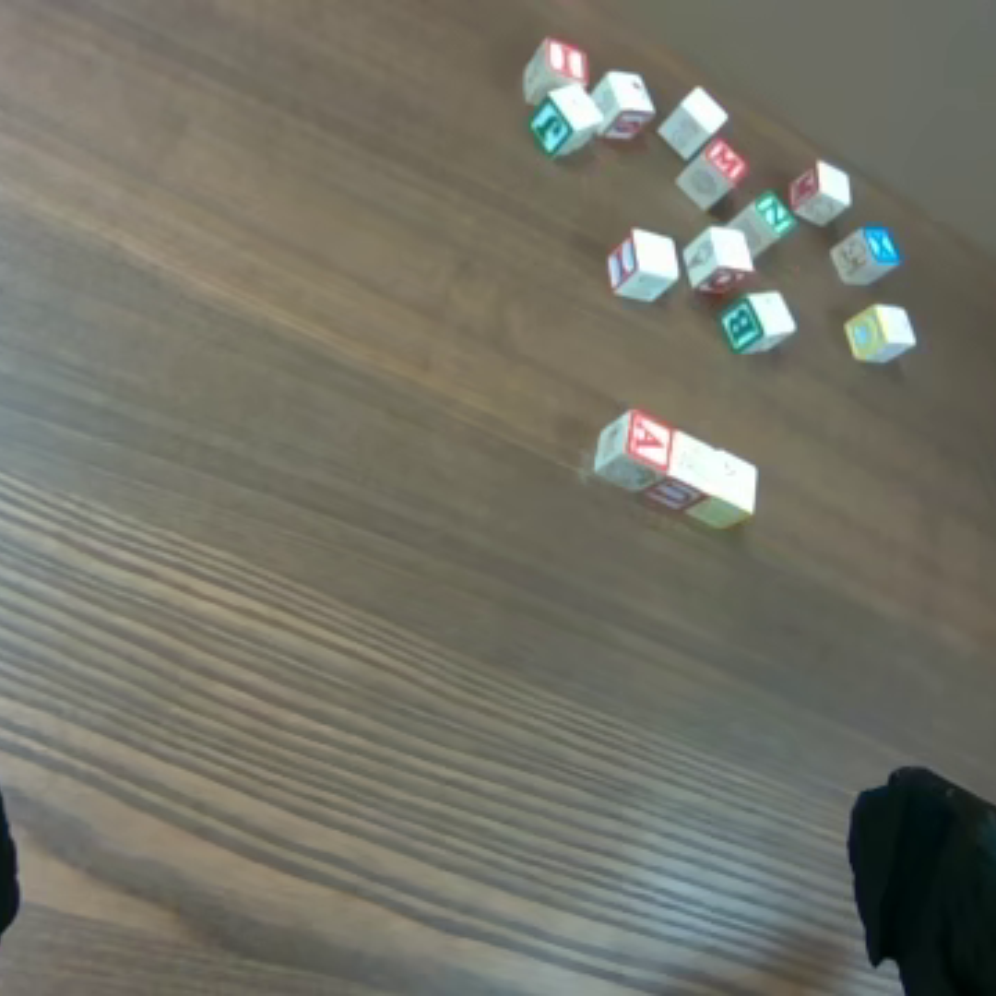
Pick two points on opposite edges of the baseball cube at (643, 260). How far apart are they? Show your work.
Real size ≈ 4.1 cm
Edge pixels: (643, 231), (643, 300)
Size in the image = 300 - 231 = 69 px
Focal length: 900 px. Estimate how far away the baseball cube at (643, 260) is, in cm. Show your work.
Distance = focal length * real size / size in the image = 900 * 4.1 / 69 = 53.5 cm
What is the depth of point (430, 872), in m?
0.39
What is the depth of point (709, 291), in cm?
59.8
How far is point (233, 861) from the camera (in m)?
0.36
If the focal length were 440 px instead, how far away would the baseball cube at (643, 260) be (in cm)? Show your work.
Distance = focal length * real size / size in the image = 440 * 4.1 / 69 = 26.1 cm
